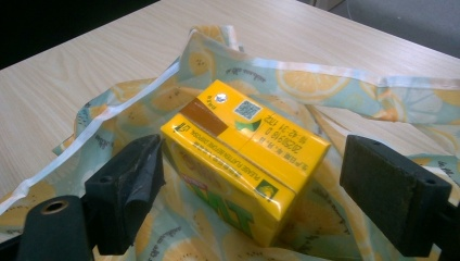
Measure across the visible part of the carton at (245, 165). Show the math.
Actual span: about 6.4 cm
Edge pixels: (169, 122), (298, 195)
Span in pixels = sqrt((298 - 169)^2 + (195 - 122)^2) = 148 px
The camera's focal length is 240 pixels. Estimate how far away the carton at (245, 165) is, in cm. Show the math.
Depth = focal length * actual span / span in pixels = 240 * 6.4 / 148 = 10.4 cm
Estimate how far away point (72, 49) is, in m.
0.317
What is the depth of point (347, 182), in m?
0.094
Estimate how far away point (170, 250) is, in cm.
17.0
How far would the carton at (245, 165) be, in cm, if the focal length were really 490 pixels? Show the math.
Depth = focal length * actual span / span in pixels = 490 * 6.4 / 148 = 21.2 cm
